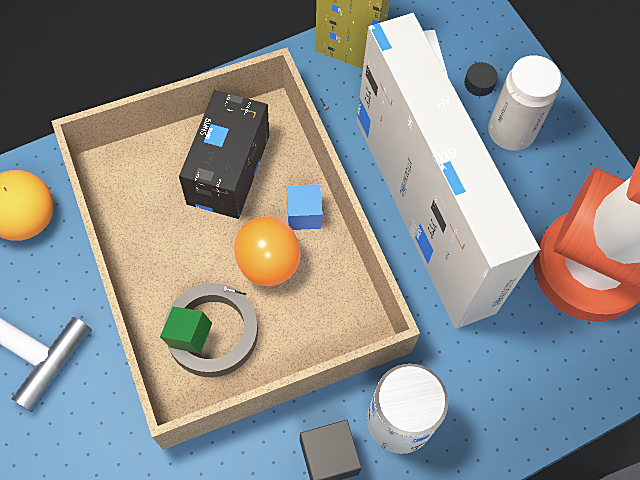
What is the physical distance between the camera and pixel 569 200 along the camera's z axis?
1047mm

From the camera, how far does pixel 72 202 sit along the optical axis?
1.028 meters

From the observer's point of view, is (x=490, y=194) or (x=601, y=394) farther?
(x=601, y=394)

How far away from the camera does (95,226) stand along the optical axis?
3.171 feet

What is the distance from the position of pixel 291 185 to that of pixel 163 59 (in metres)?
1.023

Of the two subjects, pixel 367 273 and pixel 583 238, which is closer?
pixel 583 238

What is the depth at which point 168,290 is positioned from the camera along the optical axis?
982 millimetres

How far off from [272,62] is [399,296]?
1.133 ft

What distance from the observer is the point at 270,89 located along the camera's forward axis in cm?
109.2

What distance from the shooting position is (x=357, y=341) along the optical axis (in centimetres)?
96.3

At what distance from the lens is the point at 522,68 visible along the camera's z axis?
971 millimetres

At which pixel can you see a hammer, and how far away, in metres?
[42, 357], 0.923 metres

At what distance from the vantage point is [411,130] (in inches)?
34.81

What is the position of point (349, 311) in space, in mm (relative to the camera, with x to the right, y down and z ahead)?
(35, 84, 977)

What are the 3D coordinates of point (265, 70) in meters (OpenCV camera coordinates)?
(-0.069, -0.214, 1.050)

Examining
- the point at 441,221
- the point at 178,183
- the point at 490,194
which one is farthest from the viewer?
the point at 178,183

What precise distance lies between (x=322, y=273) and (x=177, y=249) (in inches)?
7.00

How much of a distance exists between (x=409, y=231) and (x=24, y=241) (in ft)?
1.536
